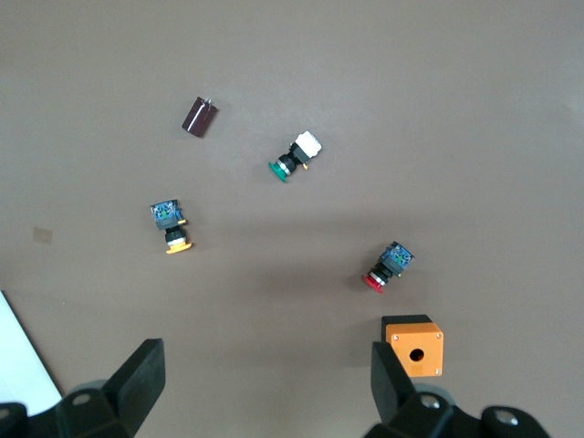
**If I'm looking through this camera, how far away is the point at 225,79?
A. 169.3 cm B. 93.9 cm C. 52.1 cm D. 305.3 cm**
C.

**If I'm looking through this camera, how far away is the point at 521,337?
A. 58.3 cm B. 121.5 cm**
A.

**If I'm looking through this camera, how far away is the point at 260,301?
A. 9.8 cm B. 57.6 cm C. 31.9 cm D. 17.7 cm**
B.

